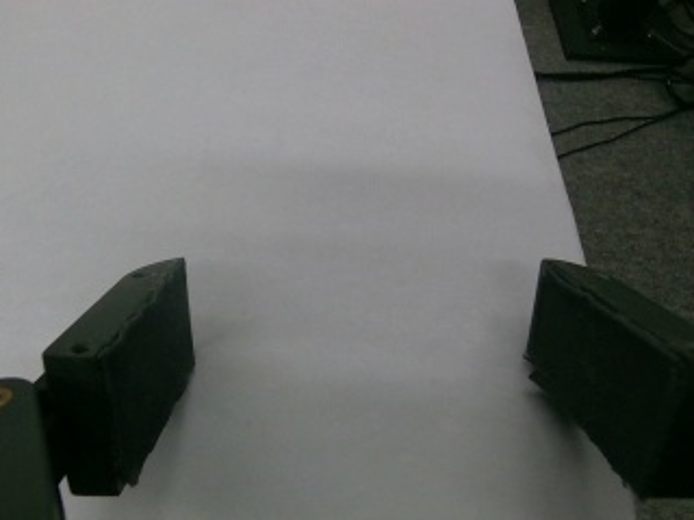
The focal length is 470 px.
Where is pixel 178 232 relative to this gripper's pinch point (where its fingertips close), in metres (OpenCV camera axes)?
(-0.046, -0.013, 0.006)

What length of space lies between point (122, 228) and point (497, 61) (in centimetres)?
12.8

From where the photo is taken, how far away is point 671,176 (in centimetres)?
105.1

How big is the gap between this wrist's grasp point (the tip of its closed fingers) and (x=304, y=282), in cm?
1.3

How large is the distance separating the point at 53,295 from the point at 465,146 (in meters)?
0.116

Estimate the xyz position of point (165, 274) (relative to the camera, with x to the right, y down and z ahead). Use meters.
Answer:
(-0.032, 0.002, 0.081)

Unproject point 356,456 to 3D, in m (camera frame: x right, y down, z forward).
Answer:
(0.002, 0.040, 0.096)

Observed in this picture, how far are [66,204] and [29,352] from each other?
0.133 feet

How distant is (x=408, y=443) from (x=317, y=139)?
0.085 metres

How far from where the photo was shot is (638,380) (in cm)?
6.9

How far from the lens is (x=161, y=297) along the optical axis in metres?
0.076

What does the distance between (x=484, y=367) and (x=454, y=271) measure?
2.4 cm

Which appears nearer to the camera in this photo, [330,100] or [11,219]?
[11,219]

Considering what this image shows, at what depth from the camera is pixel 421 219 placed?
125mm

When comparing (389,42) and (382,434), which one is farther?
(389,42)

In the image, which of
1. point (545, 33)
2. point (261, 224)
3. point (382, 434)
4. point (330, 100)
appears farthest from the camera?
point (545, 33)

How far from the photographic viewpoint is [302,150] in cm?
13.4

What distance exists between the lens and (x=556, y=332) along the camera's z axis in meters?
0.085

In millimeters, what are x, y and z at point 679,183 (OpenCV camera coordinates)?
(713, -165, 1044)

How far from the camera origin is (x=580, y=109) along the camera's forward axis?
1141mm

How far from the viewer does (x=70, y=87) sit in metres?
0.142

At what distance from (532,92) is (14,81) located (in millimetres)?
164

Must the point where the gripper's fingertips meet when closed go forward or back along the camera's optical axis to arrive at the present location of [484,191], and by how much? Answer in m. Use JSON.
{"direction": "forward", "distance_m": 0.018}

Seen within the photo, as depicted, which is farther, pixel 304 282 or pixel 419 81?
pixel 419 81

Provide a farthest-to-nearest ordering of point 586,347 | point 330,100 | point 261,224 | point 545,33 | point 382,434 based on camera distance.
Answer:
point 545,33 > point 330,100 > point 261,224 > point 382,434 > point 586,347

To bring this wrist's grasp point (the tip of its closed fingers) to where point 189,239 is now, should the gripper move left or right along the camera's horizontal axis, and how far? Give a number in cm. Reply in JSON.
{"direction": "left", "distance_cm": 4.3}

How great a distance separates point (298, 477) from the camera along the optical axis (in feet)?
0.307
